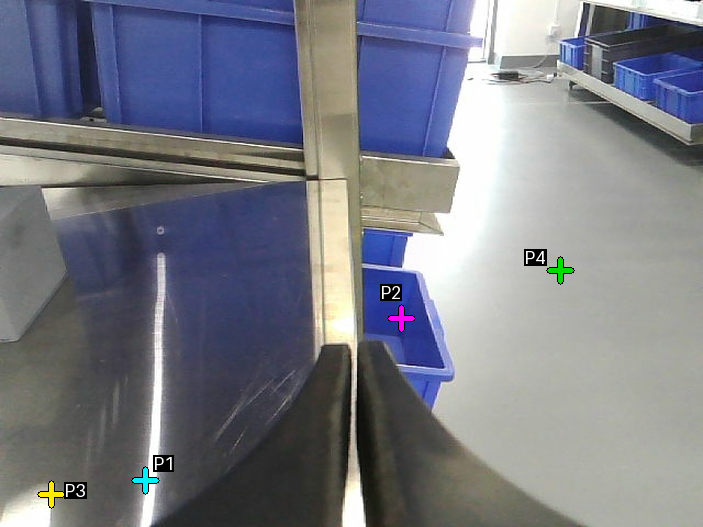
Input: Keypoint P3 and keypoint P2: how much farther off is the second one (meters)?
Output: 0.98 meters
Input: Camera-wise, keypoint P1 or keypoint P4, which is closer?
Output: keypoint P1
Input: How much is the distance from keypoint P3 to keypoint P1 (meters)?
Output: 0.04 meters
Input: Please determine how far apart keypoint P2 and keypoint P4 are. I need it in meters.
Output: 0.95 meters
